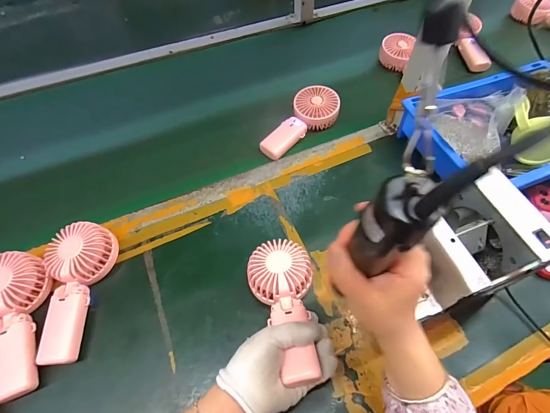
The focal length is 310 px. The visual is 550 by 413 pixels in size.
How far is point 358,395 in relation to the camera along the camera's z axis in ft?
1.222

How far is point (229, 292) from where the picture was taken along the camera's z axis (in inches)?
17.22

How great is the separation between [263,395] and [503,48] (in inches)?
39.86

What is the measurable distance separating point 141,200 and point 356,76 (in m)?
0.546

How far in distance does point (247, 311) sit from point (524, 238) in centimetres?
33.0

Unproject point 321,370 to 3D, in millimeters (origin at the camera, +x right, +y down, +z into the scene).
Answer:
(52, 182, 344)

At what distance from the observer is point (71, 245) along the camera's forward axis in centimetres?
43.6

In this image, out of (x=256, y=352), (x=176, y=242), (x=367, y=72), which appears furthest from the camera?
(x=367, y=72)

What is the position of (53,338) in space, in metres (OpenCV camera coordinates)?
(-0.272, 0.162, 0.391)

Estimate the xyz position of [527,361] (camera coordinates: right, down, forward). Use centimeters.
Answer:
(31.6, 19.3, 38.1)

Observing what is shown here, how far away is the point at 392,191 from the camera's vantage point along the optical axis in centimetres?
17.9

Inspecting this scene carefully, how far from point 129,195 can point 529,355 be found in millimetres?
673

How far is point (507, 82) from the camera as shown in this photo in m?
0.448

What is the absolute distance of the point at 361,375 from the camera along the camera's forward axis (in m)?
0.383

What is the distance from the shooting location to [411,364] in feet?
0.906

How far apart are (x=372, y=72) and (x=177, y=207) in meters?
0.536

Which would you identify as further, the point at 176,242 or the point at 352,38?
the point at 352,38

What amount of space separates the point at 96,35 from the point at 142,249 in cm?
60.6

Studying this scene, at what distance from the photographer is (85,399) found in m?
0.381

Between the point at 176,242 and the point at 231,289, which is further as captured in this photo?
the point at 176,242

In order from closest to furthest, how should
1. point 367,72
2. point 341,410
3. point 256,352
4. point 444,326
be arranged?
point 256,352, point 341,410, point 444,326, point 367,72

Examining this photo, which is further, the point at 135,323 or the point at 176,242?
the point at 176,242

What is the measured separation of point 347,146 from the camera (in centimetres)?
58.0
